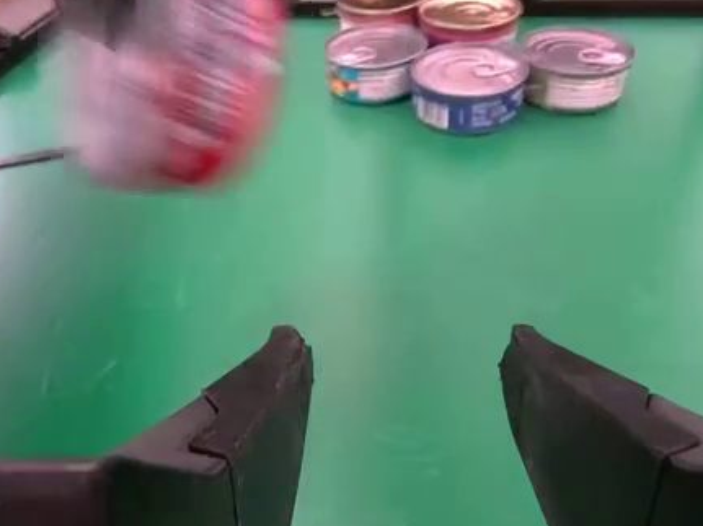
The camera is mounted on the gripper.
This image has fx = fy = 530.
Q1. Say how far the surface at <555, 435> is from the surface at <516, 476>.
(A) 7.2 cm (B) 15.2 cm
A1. B

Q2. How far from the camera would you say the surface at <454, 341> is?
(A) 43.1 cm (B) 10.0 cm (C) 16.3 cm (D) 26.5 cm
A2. D

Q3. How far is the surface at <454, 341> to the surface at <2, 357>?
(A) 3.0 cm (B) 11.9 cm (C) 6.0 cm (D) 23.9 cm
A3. D

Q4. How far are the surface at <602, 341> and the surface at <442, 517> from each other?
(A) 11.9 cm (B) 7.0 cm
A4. A

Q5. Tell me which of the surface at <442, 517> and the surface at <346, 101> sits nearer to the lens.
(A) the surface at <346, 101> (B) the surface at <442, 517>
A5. B

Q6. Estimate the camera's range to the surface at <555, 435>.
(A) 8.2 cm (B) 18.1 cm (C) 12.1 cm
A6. A

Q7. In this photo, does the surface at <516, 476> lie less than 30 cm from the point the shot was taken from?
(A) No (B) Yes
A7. B

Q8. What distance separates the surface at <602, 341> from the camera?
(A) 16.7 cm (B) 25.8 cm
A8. B

